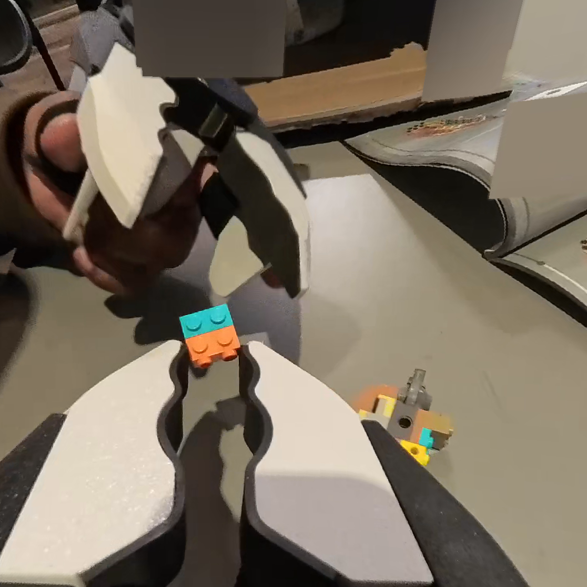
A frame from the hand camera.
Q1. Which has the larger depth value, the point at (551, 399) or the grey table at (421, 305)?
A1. The grey table at (421, 305).

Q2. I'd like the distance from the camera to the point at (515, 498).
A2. Approx. 176mm.

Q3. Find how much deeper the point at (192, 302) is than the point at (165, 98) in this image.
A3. Approx. 105mm.

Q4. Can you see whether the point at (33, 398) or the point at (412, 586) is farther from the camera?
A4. The point at (33, 398).

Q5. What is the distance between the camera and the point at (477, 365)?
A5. Approx. 220mm.

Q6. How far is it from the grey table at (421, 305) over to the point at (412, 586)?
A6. Approx. 196mm.

